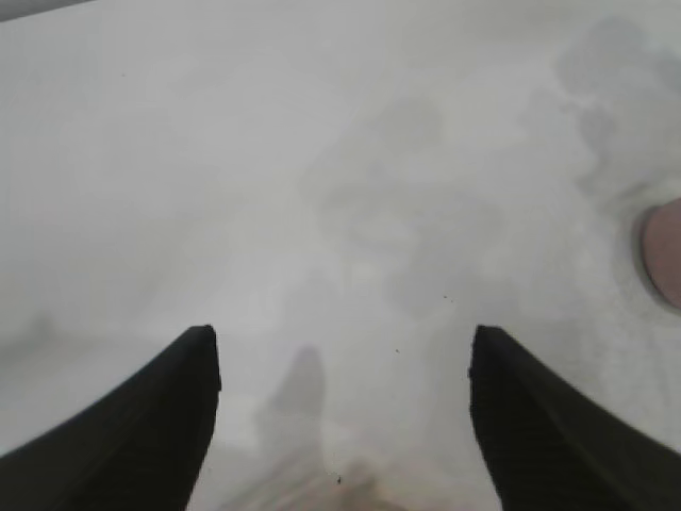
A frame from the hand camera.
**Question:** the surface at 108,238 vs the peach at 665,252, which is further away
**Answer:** the peach at 665,252

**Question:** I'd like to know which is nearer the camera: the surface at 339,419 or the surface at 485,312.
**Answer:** the surface at 339,419

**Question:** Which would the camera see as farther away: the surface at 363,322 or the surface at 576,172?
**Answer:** the surface at 576,172

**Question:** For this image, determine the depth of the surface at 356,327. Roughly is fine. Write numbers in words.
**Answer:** ten inches

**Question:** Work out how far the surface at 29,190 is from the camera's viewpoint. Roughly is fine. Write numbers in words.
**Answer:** nine inches

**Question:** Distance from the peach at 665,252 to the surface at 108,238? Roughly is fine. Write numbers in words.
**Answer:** eleven inches

